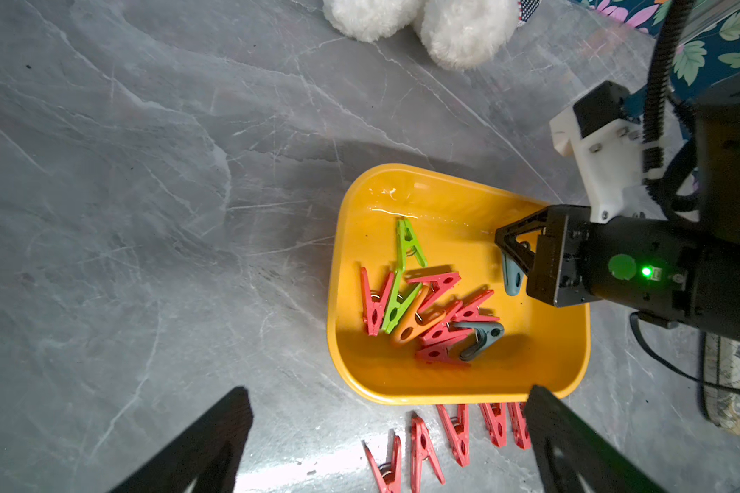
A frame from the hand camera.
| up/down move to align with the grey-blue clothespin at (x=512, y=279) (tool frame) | 3.2 inches down |
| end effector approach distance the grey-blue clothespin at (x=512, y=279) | 7.3 inches |
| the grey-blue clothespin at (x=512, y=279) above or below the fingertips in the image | above |
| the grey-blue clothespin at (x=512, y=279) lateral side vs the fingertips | right |
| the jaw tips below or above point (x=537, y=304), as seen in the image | below |
